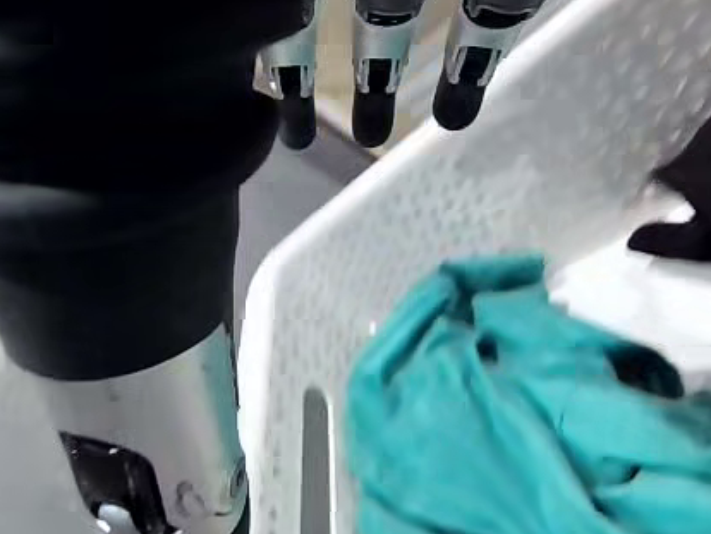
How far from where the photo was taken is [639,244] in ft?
0.829

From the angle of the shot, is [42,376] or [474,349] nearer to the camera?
[42,376]

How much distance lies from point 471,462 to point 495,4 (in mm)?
179

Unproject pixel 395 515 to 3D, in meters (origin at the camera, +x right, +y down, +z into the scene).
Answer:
(0.017, 0.109, 0.231)

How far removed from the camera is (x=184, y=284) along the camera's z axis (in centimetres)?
5.3

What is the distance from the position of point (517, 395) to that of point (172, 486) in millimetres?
195

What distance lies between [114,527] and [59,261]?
40mm

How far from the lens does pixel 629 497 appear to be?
19.2cm

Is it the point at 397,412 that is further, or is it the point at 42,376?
the point at 397,412

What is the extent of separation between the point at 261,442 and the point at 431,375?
8.7cm

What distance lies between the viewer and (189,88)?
4.5 centimetres

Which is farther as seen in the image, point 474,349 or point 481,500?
point 474,349

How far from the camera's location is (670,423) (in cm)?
19.5

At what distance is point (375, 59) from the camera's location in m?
0.154

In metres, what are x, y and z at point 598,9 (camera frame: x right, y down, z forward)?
(0.091, -0.097, 0.200)

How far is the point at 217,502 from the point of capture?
0.226 ft

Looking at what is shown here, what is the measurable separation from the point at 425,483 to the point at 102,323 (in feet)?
0.676

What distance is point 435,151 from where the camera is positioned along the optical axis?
9.34 inches

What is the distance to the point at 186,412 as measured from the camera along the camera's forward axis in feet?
0.196

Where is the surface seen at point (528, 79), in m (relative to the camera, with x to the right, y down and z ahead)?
(0.070, -0.077, 0.217)

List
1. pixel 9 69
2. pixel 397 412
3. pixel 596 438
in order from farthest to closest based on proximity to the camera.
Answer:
pixel 397 412
pixel 596 438
pixel 9 69

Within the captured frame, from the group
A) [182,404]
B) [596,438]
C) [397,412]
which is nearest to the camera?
[182,404]
